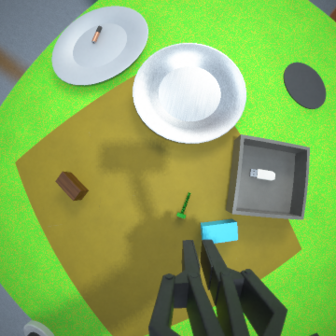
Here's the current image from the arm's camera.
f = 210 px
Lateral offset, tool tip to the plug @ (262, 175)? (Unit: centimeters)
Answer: Close to 13.1 cm to the right.
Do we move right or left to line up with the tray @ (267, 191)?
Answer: Right, no doubt.
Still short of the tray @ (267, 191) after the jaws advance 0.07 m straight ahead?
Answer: Yes
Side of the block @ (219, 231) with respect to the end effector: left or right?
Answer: I'm going with right.
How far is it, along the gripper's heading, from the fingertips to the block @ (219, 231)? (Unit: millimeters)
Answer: About 119 mm.
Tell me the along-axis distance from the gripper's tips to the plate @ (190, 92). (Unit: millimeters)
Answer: The plate @ (190, 92): 198 mm.
